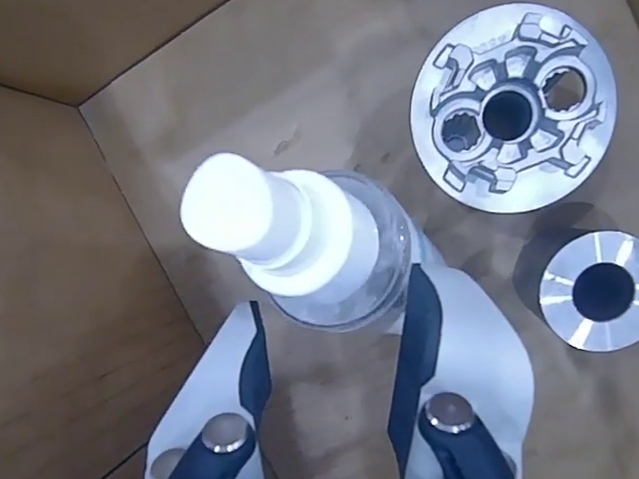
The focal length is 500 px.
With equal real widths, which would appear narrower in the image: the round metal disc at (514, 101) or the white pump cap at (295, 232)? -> The round metal disc.
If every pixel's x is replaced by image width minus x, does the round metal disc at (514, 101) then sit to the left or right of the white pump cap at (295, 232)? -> Left.
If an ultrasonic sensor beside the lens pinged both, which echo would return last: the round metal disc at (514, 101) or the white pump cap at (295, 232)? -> The round metal disc.
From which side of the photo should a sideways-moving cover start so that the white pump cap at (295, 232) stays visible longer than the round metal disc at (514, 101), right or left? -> Right.
